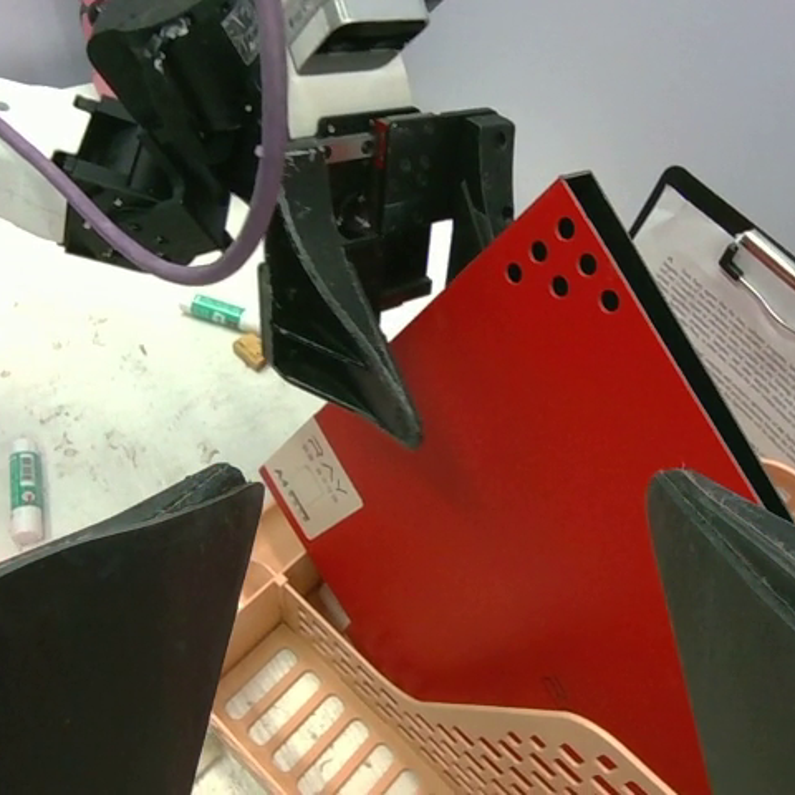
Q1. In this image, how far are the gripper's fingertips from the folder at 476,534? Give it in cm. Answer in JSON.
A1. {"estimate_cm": 20.6}

